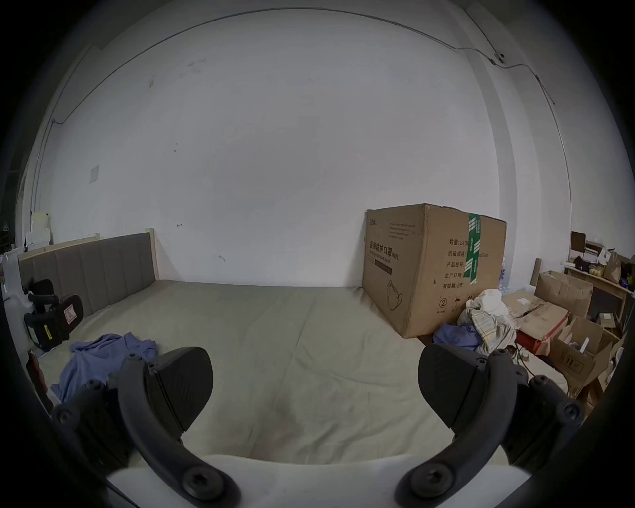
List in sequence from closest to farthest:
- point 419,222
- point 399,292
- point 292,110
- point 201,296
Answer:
point 419,222
point 399,292
point 201,296
point 292,110

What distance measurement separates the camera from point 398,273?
73.4 cm

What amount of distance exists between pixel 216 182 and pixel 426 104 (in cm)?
168.9

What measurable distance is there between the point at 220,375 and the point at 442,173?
1697 millimetres

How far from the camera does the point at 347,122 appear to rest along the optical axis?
1.030 metres

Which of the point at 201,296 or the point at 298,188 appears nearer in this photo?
the point at 201,296

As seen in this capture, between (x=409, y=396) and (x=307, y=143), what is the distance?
1.299 metres

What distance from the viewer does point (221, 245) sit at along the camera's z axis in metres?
1.118

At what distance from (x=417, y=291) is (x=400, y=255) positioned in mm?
178

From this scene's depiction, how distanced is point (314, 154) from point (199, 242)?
93.4cm

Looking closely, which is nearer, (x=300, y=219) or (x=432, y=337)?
(x=432, y=337)

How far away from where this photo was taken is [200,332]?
588mm

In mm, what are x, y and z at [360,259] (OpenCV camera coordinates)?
(280, 32, 1203)

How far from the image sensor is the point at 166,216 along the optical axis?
1.044m

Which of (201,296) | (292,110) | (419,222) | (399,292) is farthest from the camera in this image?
(292,110)

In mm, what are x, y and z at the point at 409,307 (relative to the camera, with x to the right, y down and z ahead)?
(339, 196, 623)

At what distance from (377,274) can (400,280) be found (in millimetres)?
250

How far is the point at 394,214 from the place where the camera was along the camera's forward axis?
0.774 meters

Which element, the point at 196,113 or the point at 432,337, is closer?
the point at 432,337

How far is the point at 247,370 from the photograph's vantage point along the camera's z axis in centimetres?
44.6

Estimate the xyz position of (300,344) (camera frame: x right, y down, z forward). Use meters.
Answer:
(-0.060, 0.307, 0.597)

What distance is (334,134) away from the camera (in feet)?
3.419

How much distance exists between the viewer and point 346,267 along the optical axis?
3.953 ft
